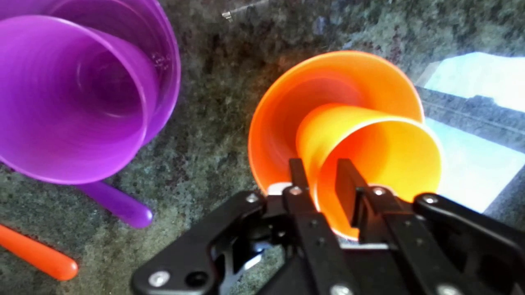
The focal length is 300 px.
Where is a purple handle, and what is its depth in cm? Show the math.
Pixel: (119, 205)
Opposite edges: (109, 210), (121, 191)
Size in pixels = √((121 - 109)² + (210 - 191)²) = 22 px
Real size ≈ 1.9 cm
Depth = focal length · real size / size in pixels = 300 · 1.9 / 22 = 25.9 cm
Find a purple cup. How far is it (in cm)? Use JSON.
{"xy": [74, 107], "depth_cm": 19.5}
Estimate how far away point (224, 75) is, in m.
0.224
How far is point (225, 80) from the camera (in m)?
0.225
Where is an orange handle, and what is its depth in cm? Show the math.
Pixel: (37, 253)
Opposite edges: (30, 264), (41, 243)
Size in pixels = √((41 - 30)² + (264 - 243)²) = 24 px
Real size ≈ 2.0 cm
Depth = focal length · real size / size in pixels = 300 · 2.0 / 24 = 25.0 cm
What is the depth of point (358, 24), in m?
0.222
